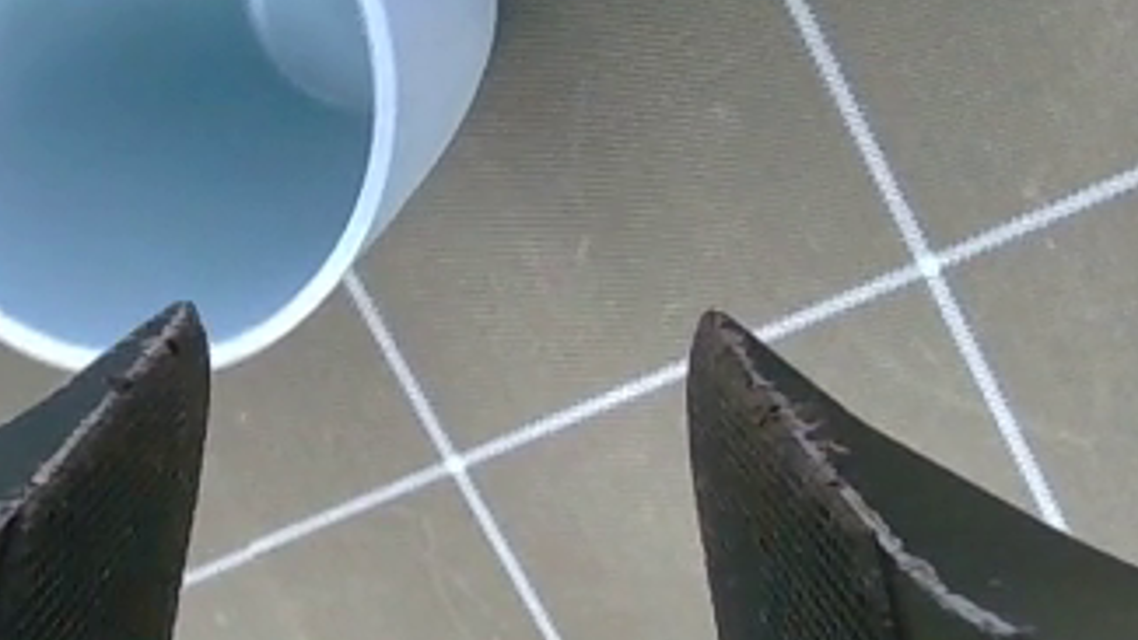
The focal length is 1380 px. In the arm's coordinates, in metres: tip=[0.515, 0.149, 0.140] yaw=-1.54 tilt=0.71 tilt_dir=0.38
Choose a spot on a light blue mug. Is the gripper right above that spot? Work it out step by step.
Light blue mug: at (166, 15)
Where the gripper would land: (636, 155)
Offset right in the picture ≈ -0.078 m
Offset up in the picture ≈ 0.027 m
Picture right, in the arm's axes = (cos(yaw), sin(yaw)) = (cos(-1.54), sin(-1.54)) = (0.031, -1.000)
Picture up, in the arm's axes = (-sin(yaw), cos(yaw)) = (1.000, 0.031)
Move = offset right · picture right + offset up · picture up = -0.078 · (0.031, -1.000) + 0.027 · (1.000, 0.031) = (0.025, 0.079) m
New position = tip + move = (0.515, 0.149) + (0.025, 0.079) = (0.540, 0.228) m
Length of the move = √(0.025² + 0.079²) = 0.083 m
Lined up (within 0.02 m)? 0.083 ≥ 0.02, so no
